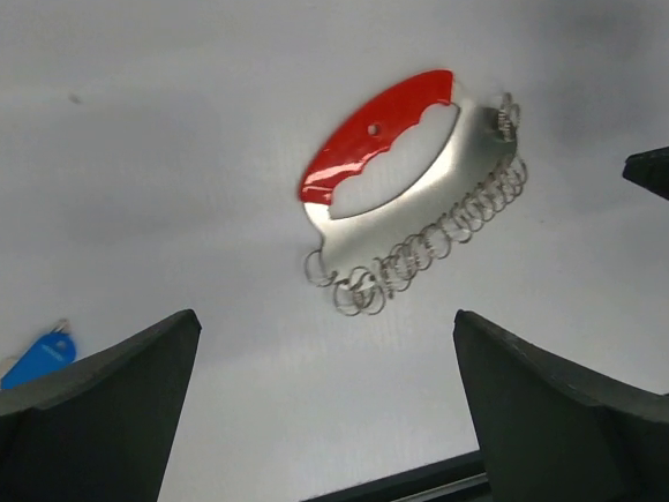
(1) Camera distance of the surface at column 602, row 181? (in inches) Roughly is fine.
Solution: 12 in.
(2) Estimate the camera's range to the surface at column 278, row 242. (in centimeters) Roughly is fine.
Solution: 27 cm.
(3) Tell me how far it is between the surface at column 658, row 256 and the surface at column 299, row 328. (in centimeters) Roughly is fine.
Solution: 27 cm.
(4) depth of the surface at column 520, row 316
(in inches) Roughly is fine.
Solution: 12 in.
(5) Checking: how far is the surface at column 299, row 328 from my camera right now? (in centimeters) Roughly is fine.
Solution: 28 cm.
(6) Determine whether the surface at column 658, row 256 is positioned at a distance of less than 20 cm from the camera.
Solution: Nope.
